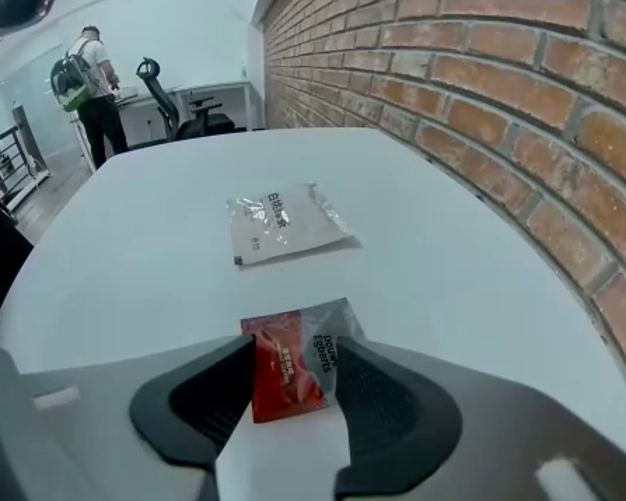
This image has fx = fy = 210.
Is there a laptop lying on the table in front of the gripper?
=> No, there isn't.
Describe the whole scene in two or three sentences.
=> Two small packets lie on a white table, one pale and the other red and grey, with dark gripper fingers close to the nearer one. A brick wall runs along the right side. In the background, a person wearing a backpack stands at a desk near a black office chair.
In terms of depth, which comes first from the camera: the red packet near x=272, y=381 or the spot at pixel x=189, y=95?
=> red packet near x=272, y=381
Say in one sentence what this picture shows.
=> A gripper is reaching toward a red and grey packet on a white table, with another packet lying farther back.
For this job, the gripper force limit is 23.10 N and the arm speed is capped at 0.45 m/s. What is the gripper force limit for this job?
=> The gripper force limit is 23.10 N.
How far does the camera sit from the spot at pixel x=360, y=431, in m?
=> 0.074
